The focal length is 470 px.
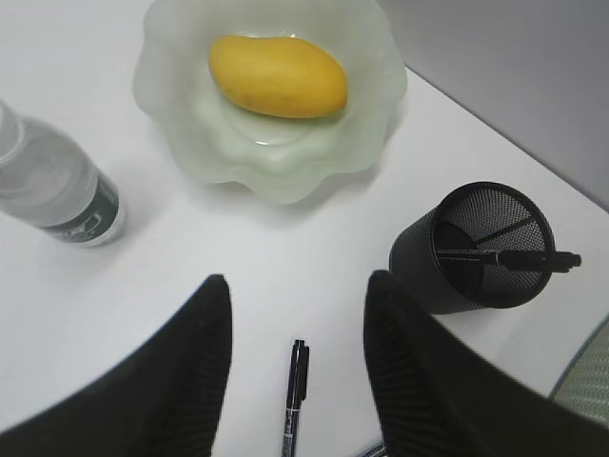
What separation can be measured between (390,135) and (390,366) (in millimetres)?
343

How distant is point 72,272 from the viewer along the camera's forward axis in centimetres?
36.9

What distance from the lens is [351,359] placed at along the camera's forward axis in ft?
1.213

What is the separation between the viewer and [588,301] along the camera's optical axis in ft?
1.309

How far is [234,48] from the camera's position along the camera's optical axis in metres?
0.379

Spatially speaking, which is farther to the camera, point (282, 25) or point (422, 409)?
point (282, 25)

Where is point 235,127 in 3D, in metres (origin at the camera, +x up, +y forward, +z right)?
(0.074, 0.412, -0.063)

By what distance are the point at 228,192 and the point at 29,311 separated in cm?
17.6

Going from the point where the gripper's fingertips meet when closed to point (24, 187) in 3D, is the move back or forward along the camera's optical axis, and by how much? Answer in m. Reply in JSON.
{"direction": "forward", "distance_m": 0.131}

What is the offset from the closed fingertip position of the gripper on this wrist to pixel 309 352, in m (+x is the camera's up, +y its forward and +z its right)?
(-0.086, 0.247, 0.004)

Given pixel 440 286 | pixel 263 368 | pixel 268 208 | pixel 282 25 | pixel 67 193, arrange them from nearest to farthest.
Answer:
1. pixel 67 193
2. pixel 440 286
3. pixel 263 368
4. pixel 268 208
5. pixel 282 25

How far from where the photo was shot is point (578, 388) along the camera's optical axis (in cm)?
35.0

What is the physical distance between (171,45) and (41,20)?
13.7 cm

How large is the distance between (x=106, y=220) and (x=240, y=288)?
0.113m

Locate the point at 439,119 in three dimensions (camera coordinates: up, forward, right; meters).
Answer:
(0.084, 0.430, 0.122)

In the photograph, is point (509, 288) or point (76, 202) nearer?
point (76, 202)

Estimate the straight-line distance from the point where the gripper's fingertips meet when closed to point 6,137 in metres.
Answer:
0.191

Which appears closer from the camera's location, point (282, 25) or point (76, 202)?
point (76, 202)

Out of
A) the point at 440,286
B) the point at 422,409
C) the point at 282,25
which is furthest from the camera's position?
the point at 282,25

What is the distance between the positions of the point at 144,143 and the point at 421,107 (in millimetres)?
249

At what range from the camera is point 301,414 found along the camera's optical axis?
35.6cm

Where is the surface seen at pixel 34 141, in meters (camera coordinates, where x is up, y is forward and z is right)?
(0.037, 0.249, -0.143)

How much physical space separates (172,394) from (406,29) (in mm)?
395

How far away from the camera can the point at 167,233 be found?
38.2 centimetres

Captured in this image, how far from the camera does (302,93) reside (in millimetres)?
374

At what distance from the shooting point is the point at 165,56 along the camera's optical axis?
377 mm

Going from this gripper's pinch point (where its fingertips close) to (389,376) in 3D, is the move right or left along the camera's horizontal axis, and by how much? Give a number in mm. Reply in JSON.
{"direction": "right", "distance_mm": 19}
